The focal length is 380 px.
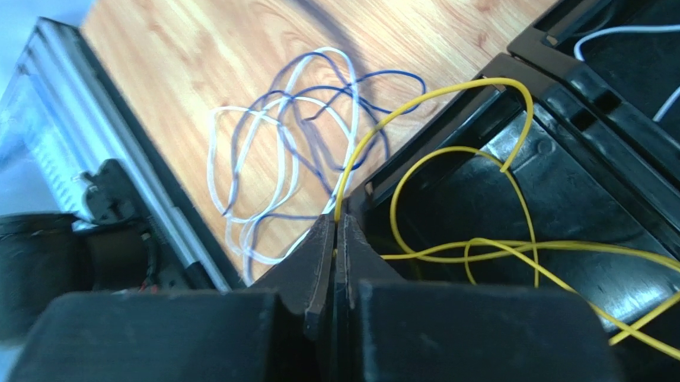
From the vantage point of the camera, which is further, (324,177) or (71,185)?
(71,185)

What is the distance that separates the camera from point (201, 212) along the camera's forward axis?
34.5 centimetres

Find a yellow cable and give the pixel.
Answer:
(494, 81)

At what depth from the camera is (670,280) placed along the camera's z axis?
0.631 feet

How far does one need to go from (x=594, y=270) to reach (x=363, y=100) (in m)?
0.172

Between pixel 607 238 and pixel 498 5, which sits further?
pixel 498 5

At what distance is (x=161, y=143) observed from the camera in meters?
0.363

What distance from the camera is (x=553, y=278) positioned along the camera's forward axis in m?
0.214

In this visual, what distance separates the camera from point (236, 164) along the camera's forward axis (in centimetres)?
32.2

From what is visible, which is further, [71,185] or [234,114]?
[71,185]

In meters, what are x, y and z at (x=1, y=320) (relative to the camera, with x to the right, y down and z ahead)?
(-0.219, 0.084, 0.244)

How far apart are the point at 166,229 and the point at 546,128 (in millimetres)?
323

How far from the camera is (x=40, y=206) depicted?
0.462m

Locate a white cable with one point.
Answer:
(645, 28)

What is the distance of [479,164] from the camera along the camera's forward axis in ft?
0.757

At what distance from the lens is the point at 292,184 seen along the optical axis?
29.9cm

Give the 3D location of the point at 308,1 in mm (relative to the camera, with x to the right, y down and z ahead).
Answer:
(-24, -142, 282)

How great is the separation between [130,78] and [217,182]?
0.513 ft

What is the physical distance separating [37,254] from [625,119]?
340 millimetres
